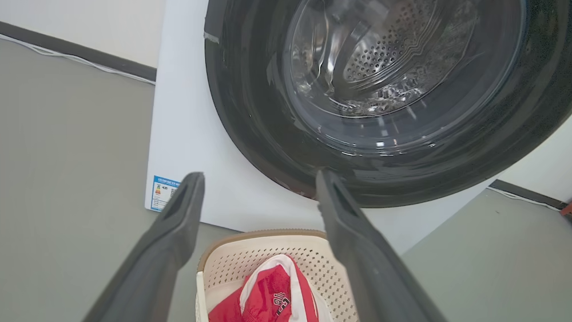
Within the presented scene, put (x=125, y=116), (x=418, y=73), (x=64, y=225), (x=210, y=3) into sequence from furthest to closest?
(x=125, y=116) → (x=64, y=225) → (x=418, y=73) → (x=210, y=3)

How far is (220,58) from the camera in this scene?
32.3cm

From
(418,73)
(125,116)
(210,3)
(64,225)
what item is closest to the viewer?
(210,3)

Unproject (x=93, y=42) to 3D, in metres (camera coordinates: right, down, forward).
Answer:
(-0.629, -0.387, 0.830)

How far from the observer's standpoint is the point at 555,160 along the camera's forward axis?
3.308 feet

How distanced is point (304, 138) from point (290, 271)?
260 millimetres

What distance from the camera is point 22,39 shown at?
81.8 centimetres

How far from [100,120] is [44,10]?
0.431 meters

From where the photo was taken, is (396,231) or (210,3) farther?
(396,231)

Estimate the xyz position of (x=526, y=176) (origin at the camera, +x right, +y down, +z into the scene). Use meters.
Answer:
(0.877, 0.054, 1.069)

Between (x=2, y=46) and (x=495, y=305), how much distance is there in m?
1.645

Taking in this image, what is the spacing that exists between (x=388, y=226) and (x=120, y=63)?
94.8 centimetres

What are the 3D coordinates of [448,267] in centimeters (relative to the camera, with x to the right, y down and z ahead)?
(44.5, 29.3, 82.0)

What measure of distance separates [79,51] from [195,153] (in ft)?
2.576

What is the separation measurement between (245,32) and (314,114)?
0.553 feet

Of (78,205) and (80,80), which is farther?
(80,80)

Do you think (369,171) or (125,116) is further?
(125,116)

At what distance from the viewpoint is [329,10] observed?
0.340 m

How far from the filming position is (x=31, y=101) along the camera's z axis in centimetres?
67.6

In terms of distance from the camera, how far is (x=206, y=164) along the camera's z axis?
48.3 cm

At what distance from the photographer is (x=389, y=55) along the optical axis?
0.397 m

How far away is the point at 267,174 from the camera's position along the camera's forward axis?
1.494 feet

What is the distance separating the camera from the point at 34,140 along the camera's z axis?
606 mm
